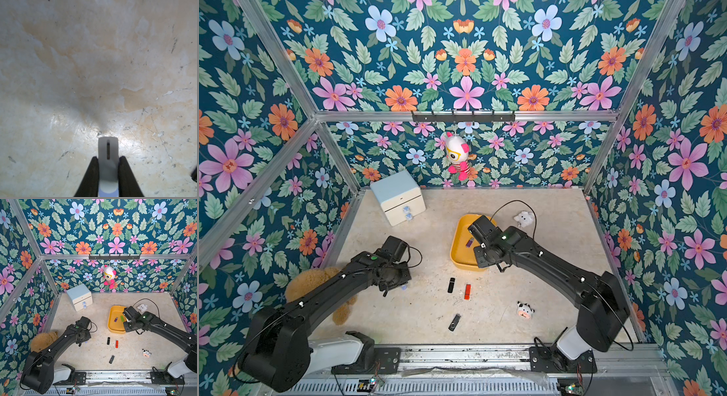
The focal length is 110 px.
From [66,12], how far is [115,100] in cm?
10.5

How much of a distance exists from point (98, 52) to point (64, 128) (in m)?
0.096

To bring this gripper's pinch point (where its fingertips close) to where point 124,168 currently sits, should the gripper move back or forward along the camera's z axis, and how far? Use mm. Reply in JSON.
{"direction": "back", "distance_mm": 20}

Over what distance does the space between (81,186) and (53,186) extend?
13.0 cm

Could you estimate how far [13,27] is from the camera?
0.412 ft

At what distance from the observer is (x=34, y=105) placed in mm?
141

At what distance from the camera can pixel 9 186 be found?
164mm

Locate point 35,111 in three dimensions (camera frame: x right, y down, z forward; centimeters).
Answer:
(-7.3, 1.4, 14.2)

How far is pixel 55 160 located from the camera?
15.5cm

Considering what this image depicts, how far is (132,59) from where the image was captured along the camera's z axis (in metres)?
0.128

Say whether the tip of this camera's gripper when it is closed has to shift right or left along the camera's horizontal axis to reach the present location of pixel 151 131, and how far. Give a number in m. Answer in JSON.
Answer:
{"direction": "right", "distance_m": 0.062}

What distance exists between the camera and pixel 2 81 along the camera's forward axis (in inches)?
5.38

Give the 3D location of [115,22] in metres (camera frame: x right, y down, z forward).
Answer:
(0.020, -0.079, 0.121)

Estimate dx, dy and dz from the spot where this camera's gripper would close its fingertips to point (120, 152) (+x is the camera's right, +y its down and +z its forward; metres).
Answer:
(0.019, 0.021, 0.058)

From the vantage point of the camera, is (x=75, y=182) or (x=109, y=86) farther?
(x=75, y=182)

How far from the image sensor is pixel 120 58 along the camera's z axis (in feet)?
0.420

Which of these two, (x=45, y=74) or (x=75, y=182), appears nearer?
(x=45, y=74)

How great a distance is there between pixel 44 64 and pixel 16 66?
0.098ft

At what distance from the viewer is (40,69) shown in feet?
0.436

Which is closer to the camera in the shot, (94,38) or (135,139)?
(94,38)

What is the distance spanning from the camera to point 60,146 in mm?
151

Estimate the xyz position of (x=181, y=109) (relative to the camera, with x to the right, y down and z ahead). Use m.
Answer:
(0.116, 0.015, 0.138)

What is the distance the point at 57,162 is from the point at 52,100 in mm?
79

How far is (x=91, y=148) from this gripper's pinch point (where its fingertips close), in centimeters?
6.2

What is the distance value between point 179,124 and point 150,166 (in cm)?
7.2
